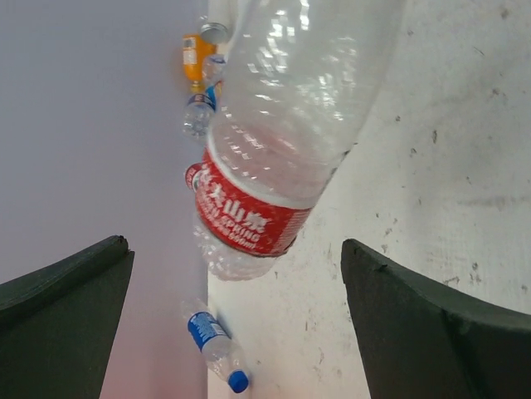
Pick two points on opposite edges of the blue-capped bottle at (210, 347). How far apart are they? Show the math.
Real size: about 5.4 cm
Edge pixels: (202, 355), (227, 335)
Size in the image = sqrt((227 - 202)^2 + (355 - 335)^2) = 32 px
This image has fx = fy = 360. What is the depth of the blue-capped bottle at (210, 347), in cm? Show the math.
Distance = focal length * real size / size in the image = 360 * 5.4 / 32 = 60.8 cm
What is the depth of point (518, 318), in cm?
7.1
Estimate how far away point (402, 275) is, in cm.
10.0
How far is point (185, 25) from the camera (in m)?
0.795
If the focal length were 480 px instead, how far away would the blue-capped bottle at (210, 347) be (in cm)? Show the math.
Distance = focal length * real size / size in the image = 480 * 5.4 / 32 = 81.0 cm
